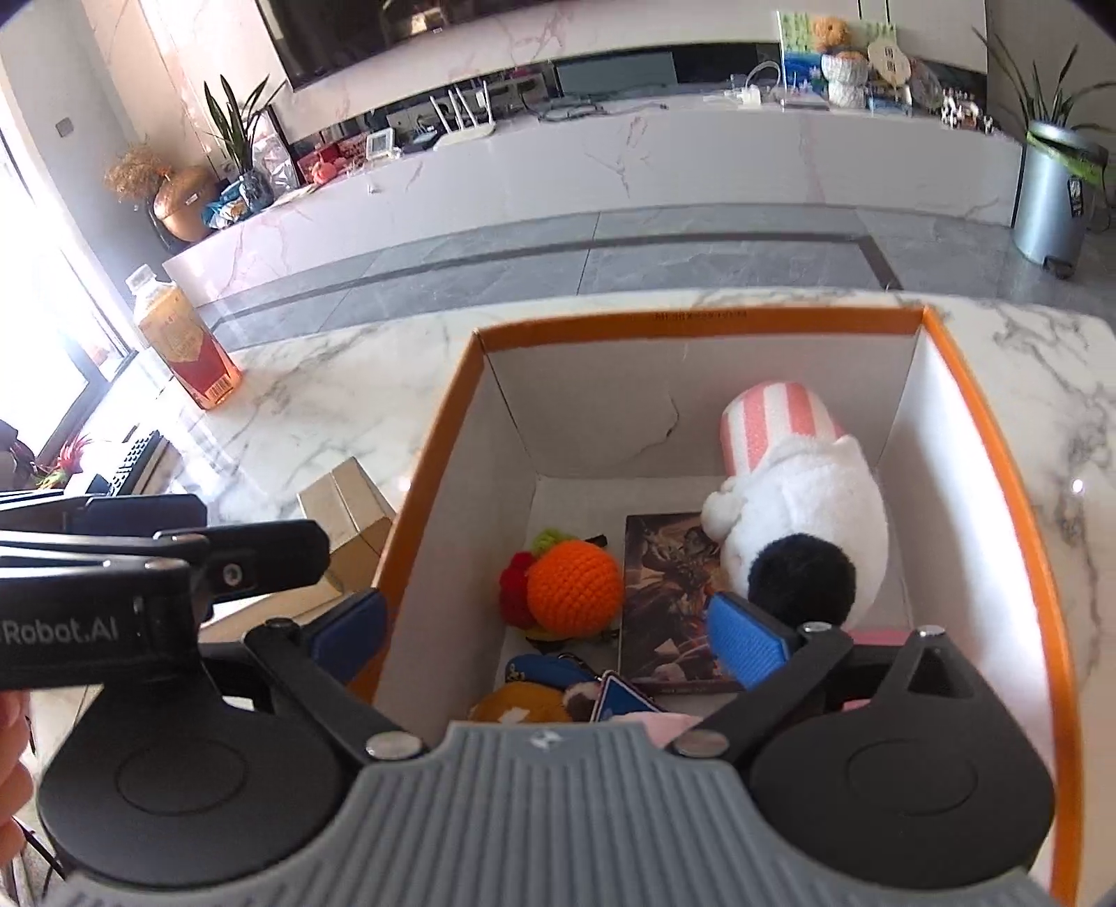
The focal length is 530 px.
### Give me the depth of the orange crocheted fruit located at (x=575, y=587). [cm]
Roughly 20.5 centimeters.

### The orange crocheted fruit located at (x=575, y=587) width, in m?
I'd estimate 0.039 meters.

